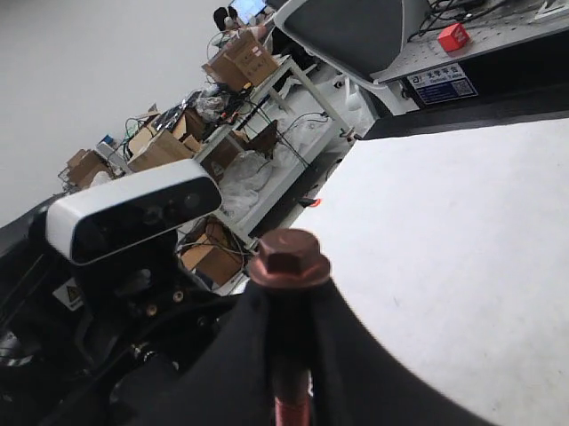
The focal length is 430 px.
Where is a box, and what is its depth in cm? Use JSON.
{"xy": [244, 62], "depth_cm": 212.3}
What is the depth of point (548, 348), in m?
0.345
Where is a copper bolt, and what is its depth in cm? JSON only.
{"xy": [289, 261], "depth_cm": 10.0}
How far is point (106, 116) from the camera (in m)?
3.316
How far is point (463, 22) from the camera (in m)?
0.772
